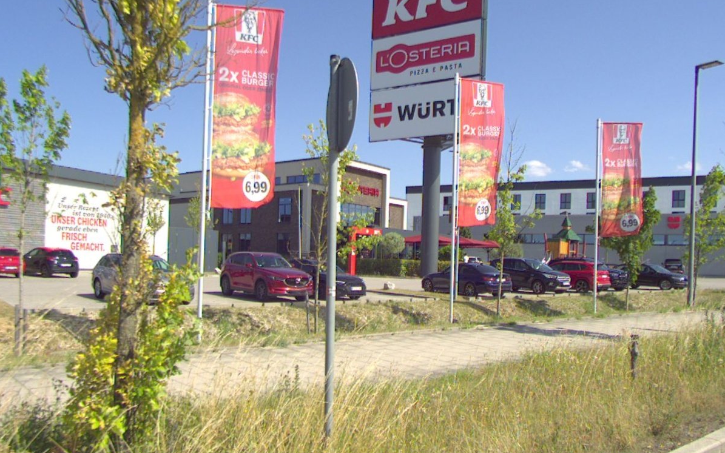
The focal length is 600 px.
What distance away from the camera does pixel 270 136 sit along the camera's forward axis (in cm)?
1270

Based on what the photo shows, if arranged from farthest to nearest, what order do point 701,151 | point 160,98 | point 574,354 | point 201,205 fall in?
point 701,151
point 201,205
point 574,354
point 160,98

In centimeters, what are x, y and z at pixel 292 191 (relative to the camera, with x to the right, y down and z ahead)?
(-585, -274, 4955)

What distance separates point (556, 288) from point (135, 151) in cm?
2786

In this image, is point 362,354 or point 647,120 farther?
point 647,120

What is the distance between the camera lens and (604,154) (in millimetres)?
21797

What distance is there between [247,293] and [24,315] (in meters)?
12.9

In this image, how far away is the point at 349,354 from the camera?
859 cm

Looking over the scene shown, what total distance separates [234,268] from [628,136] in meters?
14.8

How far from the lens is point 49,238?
34655 mm

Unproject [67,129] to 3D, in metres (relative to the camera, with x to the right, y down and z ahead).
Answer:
(-5.51, -1.74, 11.07)

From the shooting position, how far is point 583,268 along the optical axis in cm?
3089

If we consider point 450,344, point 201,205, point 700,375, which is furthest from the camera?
point 201,205

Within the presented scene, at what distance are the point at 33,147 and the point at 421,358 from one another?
319 inches

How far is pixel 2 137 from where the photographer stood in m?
10.7

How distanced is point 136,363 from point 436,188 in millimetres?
35631

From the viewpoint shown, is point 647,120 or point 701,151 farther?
point 647,120

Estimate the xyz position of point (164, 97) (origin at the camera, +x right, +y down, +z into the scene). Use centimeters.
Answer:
(-114, -71, 345)

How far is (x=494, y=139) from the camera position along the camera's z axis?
1726cm

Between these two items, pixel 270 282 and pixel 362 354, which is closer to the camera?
pixel 362 354

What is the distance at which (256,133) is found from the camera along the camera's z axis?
41.3ft

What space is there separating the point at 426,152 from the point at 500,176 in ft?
81.1

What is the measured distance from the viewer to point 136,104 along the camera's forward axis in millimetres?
3199
